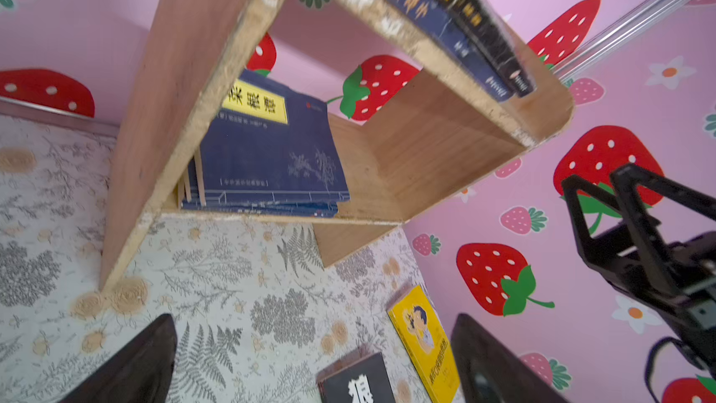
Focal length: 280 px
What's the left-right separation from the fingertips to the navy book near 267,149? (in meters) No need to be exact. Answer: left 0.05 meters
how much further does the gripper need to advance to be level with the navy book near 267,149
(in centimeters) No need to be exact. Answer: approximately 19 centimeters
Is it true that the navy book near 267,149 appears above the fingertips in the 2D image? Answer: yes
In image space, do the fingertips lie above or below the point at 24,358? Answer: above
